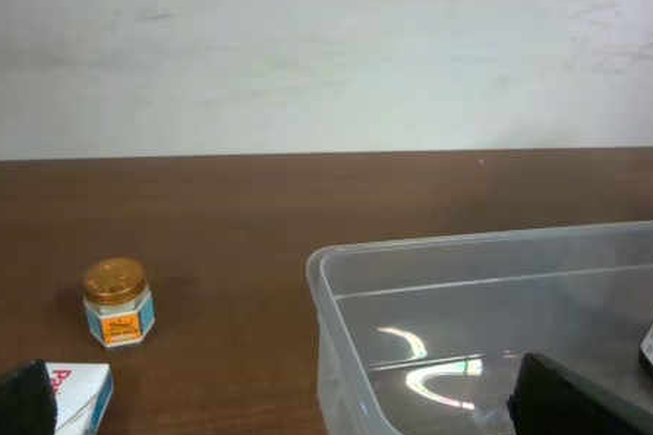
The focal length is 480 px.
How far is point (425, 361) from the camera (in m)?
0.318
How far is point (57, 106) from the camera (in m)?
0.561
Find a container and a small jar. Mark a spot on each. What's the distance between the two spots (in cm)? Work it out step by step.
Container: at (438, 306), depth ~ 29.6 cm
Small jar: at (119, 300), depth ~ 30.5 cm
Difference across the image ~ 20.2 cm
Depth difference = 30.5 - 29.6 = 0.9 cm
Distance = sqrt(difference across the image**2 + depth difference**2) = sqrt(20.2**2 + 0.9**2) = 20.2 cm
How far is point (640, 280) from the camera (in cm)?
32.3
